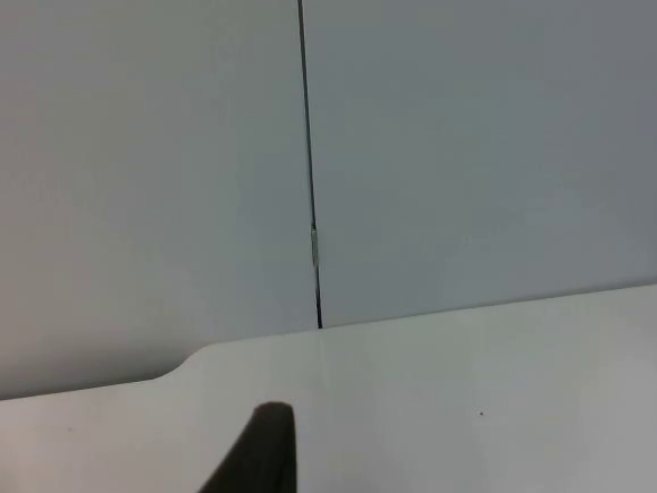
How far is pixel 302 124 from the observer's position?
1.559ft

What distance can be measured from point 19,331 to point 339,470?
303 mm

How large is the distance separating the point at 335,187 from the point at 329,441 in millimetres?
225

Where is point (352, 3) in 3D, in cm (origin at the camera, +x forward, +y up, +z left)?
(41.2, 14.2, -1.4)

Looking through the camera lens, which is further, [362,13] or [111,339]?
[111,339]

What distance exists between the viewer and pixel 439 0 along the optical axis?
1.372 feet

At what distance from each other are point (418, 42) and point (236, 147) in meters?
0.14

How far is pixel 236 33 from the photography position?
0.42 metres

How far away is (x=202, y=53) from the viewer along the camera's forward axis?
42.4 centimetres

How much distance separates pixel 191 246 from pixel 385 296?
7.61 inches

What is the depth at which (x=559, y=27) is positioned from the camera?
17.54 inches

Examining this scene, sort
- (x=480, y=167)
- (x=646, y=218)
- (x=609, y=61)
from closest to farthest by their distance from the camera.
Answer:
(x=609, y=61), (x=480, y=167), (x=646, y=218)

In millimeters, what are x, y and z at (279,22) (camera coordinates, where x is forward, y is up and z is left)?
(414, 133, 29)

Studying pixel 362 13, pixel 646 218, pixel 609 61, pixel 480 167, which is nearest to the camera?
pixel 362 13

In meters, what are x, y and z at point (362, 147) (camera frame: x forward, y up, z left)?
(0.499, 0.071, -0.024)

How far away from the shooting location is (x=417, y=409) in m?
0.61

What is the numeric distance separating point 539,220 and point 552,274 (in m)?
0.09

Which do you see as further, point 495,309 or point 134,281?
point 495,309

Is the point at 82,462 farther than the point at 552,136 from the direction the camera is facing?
Yes

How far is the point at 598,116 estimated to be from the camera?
51.0 centimetres

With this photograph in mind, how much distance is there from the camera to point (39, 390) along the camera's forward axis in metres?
0.69

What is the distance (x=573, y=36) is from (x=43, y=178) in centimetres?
36.5

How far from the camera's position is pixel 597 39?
0.46m
